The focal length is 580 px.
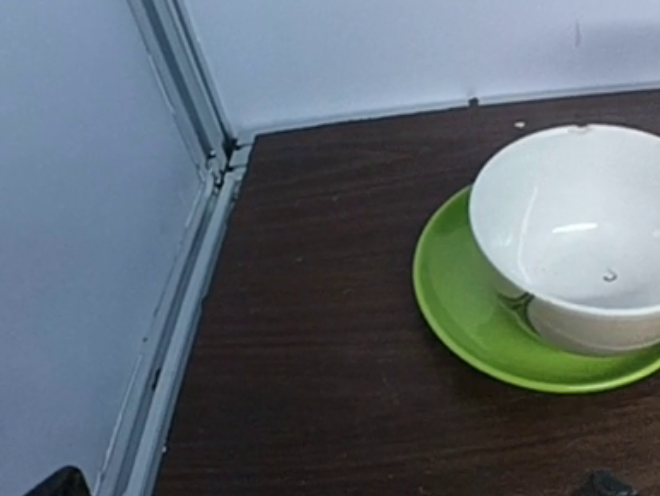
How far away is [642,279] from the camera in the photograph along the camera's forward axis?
0.25 m

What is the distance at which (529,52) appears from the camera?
1.368 ft

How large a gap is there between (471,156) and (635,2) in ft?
0.62

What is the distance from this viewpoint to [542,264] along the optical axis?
0.887ft

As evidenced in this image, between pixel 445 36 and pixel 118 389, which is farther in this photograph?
pixel 445 36

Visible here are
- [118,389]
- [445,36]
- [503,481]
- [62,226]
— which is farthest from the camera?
[445,36]

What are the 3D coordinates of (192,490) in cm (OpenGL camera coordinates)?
(-6.3, -11.1, -24.4)

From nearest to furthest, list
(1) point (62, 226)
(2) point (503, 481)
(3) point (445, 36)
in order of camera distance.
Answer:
(2) point (503, 481), (1) point (62, 226), (3) point (445, 36)

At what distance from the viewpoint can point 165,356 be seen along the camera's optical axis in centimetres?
32.7

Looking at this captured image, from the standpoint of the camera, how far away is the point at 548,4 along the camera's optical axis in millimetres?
388

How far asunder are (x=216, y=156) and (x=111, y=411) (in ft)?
0.82

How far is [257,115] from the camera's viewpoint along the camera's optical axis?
487 mm

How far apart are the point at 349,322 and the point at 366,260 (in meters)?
0.04

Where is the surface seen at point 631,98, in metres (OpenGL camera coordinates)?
(0.228, 0.110, -0.383)

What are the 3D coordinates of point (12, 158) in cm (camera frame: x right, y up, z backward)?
(-16.0, 4.3, -25.8)

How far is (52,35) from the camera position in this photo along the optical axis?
0.961 ft

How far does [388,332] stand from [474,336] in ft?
0.16

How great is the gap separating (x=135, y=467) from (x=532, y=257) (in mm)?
220

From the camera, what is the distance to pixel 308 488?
234 mm

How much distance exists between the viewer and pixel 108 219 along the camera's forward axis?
1.122 ft

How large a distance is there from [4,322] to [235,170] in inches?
9.54

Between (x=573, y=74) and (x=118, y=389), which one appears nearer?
(x=118, y=389)

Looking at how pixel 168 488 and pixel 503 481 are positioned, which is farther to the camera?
pixel 168 488
